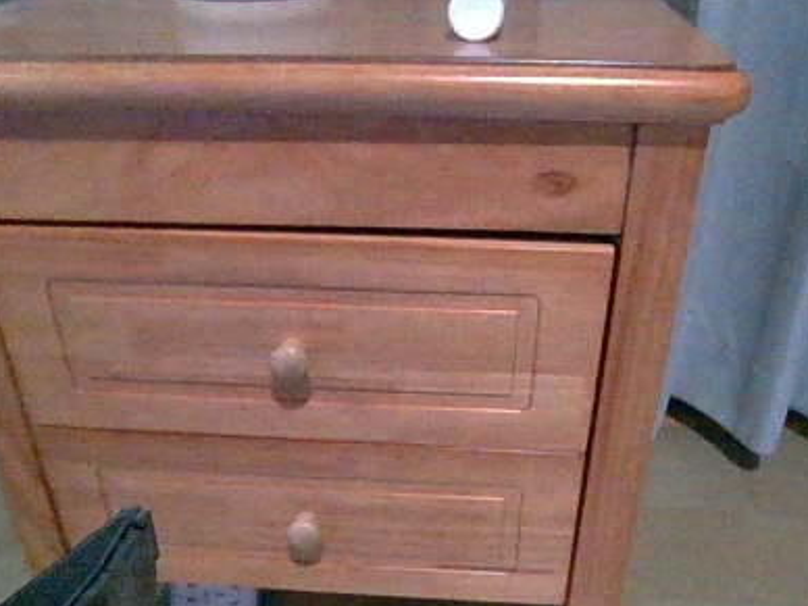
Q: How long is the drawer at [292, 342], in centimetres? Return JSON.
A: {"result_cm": 38.0}
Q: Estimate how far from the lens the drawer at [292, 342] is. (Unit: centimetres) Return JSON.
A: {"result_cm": 51.7}
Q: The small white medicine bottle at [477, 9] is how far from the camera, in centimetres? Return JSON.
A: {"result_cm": 46.2}
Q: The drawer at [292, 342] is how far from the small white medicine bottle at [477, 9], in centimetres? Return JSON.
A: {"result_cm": 22.3}
